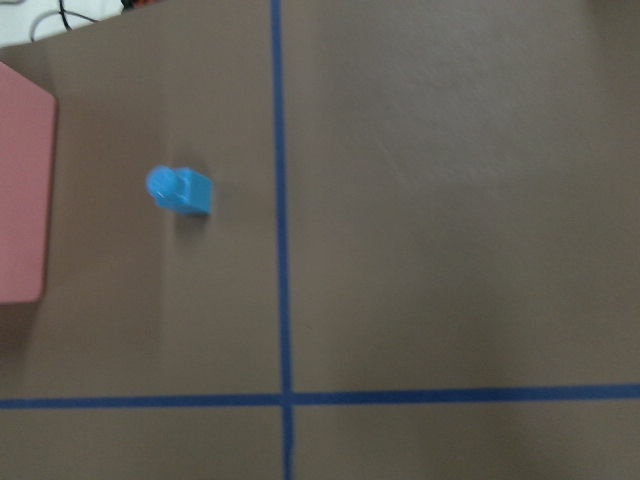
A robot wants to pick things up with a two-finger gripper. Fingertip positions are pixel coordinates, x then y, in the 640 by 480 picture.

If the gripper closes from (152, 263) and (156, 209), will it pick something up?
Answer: No

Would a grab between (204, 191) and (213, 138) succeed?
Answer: No

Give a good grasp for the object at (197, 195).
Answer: [[179, 219], [188, 165]]

